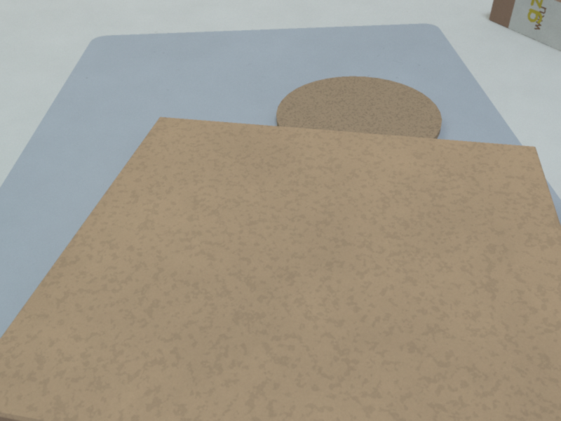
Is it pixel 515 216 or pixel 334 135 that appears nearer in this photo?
pixel 515 216

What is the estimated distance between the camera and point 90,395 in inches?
5.44

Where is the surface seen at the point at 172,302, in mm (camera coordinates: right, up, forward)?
(-34, -28, 162)

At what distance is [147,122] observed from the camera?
0.29 meters

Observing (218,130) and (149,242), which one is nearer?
(149,242)

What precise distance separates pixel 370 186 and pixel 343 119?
0.08 metres

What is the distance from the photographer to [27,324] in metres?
0.16

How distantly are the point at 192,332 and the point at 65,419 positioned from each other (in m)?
0.04

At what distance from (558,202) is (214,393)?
17.3 cm

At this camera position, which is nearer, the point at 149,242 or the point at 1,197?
the point at 149,242

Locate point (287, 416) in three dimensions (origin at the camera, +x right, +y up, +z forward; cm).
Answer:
(0.2, -5.2, 13.2)

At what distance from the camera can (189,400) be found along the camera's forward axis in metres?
0.14

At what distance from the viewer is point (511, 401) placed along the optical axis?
13.4 cm

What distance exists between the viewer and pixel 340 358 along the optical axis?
0.14 metres

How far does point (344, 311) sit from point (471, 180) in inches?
3.35

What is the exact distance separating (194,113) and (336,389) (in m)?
0.20

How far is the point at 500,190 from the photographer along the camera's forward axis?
0.20 meters

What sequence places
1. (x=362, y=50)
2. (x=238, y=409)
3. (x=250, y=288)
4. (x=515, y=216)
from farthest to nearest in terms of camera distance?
(x=362, y=50)
(x=515, y=216)
(x=250, y=288)
(x=238, y=409)

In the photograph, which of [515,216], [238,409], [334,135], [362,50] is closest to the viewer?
[238,409]

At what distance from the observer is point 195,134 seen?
0.24 metres

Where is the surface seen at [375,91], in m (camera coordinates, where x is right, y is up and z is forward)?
(0.055, 0.069, 0.300)

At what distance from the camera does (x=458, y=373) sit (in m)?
0.14

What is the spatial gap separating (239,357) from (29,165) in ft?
0.57
